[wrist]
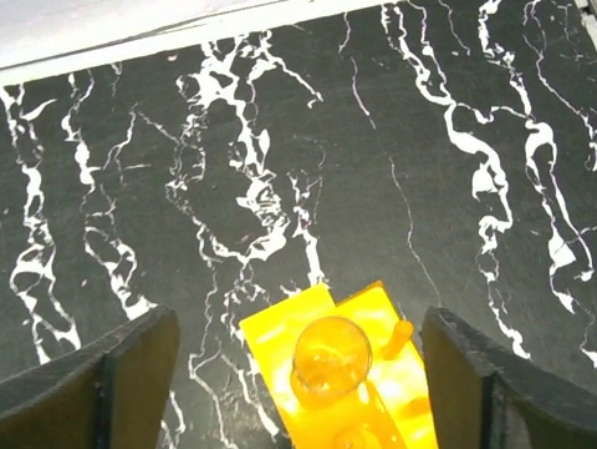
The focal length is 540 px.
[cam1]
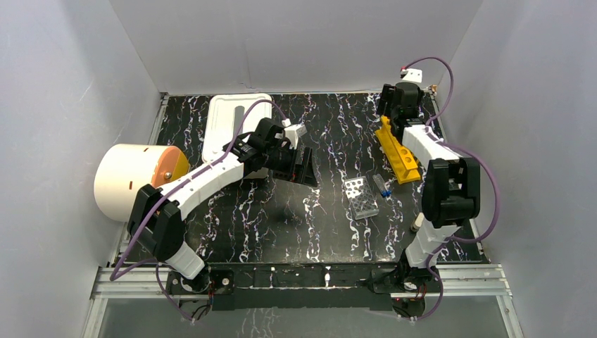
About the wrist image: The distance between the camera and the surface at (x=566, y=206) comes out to 32.2 centimetres.
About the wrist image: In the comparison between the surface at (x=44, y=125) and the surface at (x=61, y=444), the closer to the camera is the surface at (x=61, y=444).
